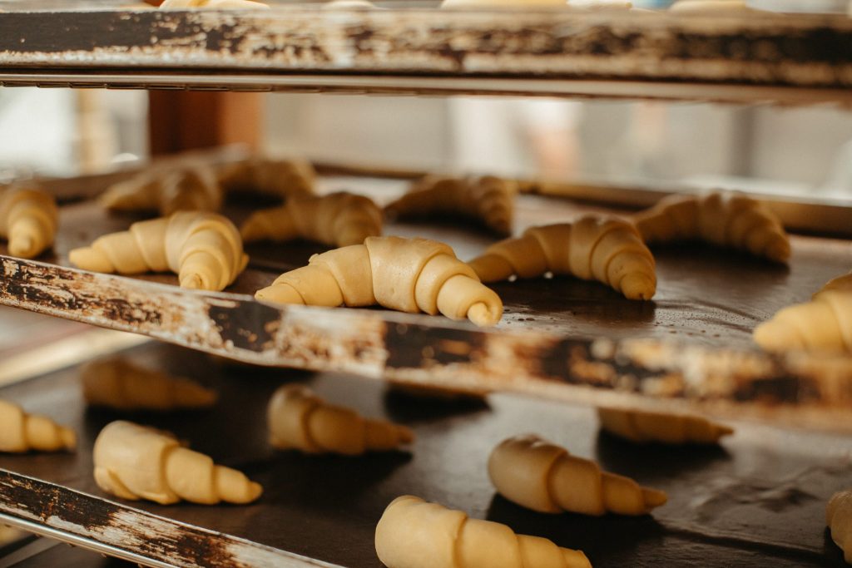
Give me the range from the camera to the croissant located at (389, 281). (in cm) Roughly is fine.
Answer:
About 73 cm
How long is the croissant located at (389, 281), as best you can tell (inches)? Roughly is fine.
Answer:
About 5 in
